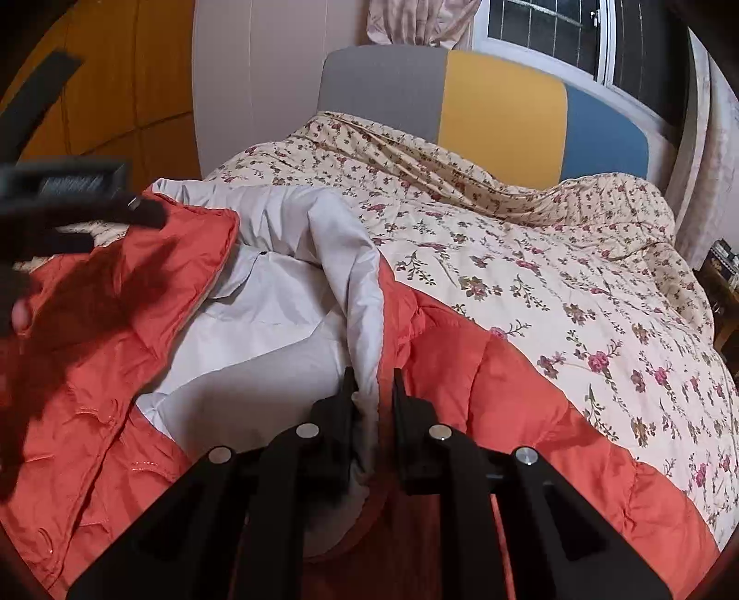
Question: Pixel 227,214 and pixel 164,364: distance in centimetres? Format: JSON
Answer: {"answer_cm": 11.9}

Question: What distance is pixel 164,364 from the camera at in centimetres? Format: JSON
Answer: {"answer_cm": 12.4}

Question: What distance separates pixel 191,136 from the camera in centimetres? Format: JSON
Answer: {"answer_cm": 115.1}

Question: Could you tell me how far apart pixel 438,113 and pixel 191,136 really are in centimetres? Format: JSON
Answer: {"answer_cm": 137.8}

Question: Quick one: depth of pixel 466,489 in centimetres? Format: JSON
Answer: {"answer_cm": 5.3}

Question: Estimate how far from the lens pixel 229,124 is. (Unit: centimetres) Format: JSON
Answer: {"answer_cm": 111.7}

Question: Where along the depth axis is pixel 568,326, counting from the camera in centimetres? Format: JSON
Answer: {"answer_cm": 19.2}

